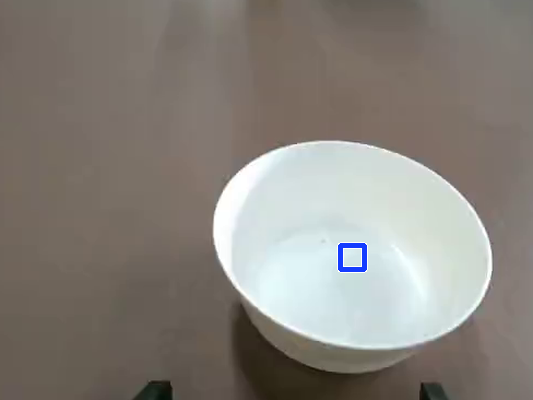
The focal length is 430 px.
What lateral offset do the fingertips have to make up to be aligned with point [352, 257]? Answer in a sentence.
Compared with the fingertips, point [352, 257] sits off to the side by 0.9 inches to the right.
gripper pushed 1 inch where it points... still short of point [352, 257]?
Yes
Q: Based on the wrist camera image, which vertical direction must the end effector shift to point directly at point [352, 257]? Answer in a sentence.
To be aimed dead at point [352, 257], I should move in my camera view up.
